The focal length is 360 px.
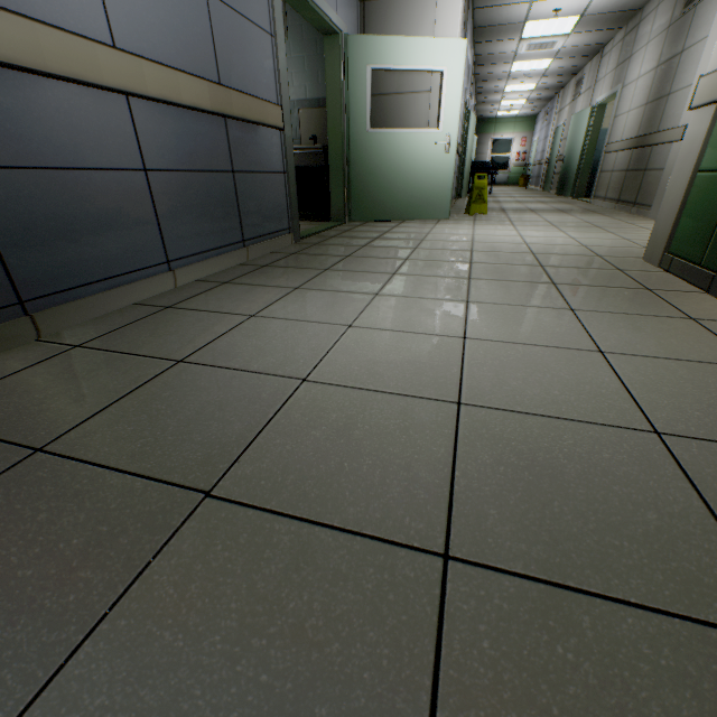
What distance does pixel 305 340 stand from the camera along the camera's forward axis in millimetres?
1487

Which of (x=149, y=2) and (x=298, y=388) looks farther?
(x=149, y=2)

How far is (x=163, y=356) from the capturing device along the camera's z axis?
1.36 metres

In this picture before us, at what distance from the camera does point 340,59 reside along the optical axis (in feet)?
13.9

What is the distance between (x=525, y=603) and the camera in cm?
57

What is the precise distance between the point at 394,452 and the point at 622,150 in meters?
8.44

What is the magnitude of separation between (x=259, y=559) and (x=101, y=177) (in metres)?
1.94

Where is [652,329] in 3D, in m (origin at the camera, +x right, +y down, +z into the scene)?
(1.27, -0.12, 1.55)

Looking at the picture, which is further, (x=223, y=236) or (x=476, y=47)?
(x=476, y=47)

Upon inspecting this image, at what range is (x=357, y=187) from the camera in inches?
191

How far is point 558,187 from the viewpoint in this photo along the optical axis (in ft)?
34.5

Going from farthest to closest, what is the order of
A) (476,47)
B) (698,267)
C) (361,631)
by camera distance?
(476,47)
(698,267)
(361,631)

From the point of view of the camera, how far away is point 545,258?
288 centimetres

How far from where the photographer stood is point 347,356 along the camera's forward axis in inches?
53.0

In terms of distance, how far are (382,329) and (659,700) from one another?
128 centimetres

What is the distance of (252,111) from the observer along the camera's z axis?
2672 mm

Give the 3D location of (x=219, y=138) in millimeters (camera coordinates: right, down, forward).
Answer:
(-953, -1504, 2449)

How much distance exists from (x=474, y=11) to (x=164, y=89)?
7.55m

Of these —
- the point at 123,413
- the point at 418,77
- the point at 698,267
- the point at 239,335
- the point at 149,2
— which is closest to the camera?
the point at 123,413

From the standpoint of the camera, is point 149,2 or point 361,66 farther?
point 361,66

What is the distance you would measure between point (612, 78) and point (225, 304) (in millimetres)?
10248

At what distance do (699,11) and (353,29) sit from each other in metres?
4.55

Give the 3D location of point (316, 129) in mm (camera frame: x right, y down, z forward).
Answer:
(-625, -3410, 5336)
